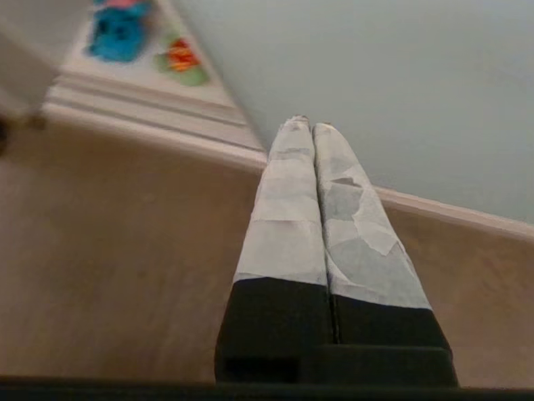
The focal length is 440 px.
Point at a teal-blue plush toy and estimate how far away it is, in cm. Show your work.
Pixel: (118, 43)
Edge pixels: (94, 15), (142, 21)
Apparent span = √((142 - 94)² + (21 - 15)²) = 48 px
Actual span ≈ 10.7 cm
Distance = focal length × actual span / apparent span = 440 × 10.7 / 48 = 98.1 cm
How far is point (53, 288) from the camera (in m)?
0.964
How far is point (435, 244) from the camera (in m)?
0.860
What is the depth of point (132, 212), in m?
0.987
